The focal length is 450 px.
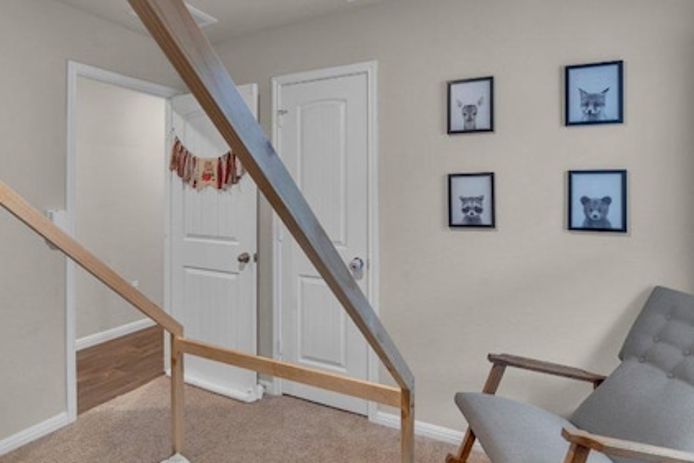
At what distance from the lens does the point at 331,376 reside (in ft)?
4.58

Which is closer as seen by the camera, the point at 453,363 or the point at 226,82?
the point at 226,82

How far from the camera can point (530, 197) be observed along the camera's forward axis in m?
2.44

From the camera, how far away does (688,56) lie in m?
2.12

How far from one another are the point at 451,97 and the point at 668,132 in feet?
3.28

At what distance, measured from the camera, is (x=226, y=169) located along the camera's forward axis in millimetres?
3107

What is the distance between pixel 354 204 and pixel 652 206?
59.1 inches

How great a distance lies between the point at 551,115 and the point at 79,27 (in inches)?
110

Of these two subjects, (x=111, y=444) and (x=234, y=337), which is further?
(x=234, y=337)

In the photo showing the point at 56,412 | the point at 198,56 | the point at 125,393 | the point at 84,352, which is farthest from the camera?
the point at 84,352

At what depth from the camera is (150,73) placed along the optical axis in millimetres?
3110

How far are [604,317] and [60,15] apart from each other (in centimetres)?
342

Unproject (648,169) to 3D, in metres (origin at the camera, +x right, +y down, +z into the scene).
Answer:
(1.39, -0.30, 2.22)

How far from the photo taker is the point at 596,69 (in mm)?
2248

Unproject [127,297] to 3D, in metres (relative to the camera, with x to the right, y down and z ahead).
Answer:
(-0.85, 0.25, 1.70)

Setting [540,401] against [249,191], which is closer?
[540,401]

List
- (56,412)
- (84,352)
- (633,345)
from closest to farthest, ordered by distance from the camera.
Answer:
1. (633,345)
2. (56,412)
3. (84,352)

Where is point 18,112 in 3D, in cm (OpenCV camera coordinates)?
(-183, -66, 233)

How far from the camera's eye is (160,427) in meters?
2.71

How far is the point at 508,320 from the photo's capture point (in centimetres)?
254

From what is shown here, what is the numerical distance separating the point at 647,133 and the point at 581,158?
283 millimetres

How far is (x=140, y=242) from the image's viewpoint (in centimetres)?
462

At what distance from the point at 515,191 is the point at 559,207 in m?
0.22
